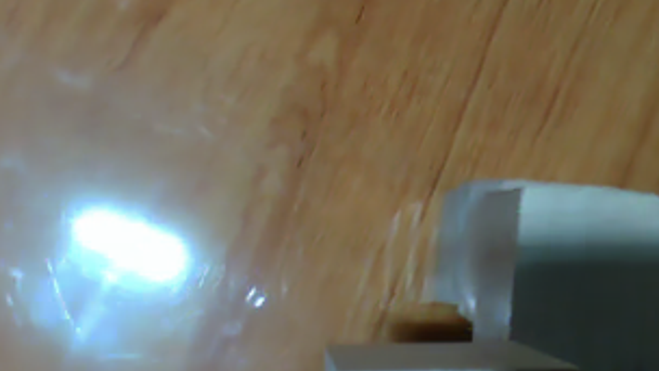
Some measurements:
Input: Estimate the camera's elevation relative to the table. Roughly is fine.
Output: It's 18 inches up.
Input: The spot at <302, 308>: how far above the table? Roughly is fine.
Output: Its height is 0 inches.
